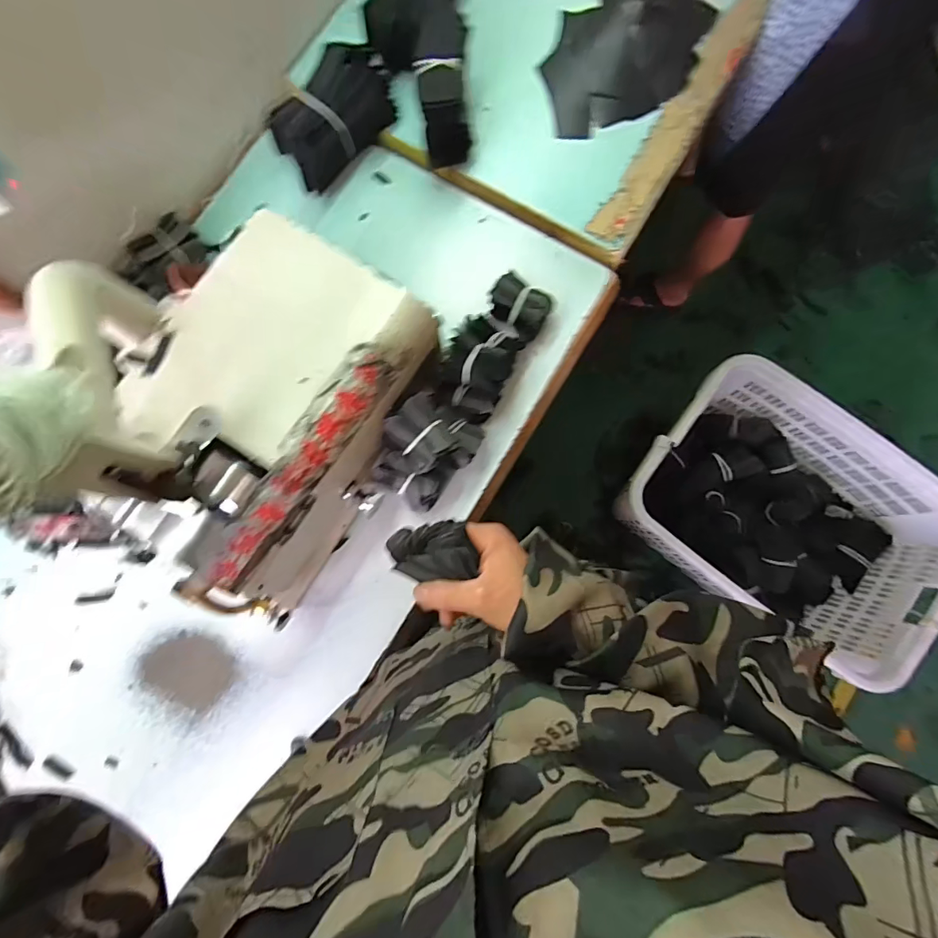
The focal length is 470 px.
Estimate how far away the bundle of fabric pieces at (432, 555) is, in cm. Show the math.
Edges: (388, 554), (476, 549)
Real size ≈ 6.4 cm
Apparent size = sqrt((476 - 388)^2 + (554 - 549)^2) = 88 px
Depth = focal length * real size / apparent size = 470 * 6.4 / 88 = 34.2 cm
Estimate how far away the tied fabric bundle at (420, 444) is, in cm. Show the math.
Edges: (451, 407), (393, 492)
Real size ≈ 12.0 cm
Apparent size = sqrt((451 - 393)^2 + (492 - 407)^2) = 103 px
Depth = focal length * real size / apparent size = 470 * 12.0 / 103 = 54.8 cm
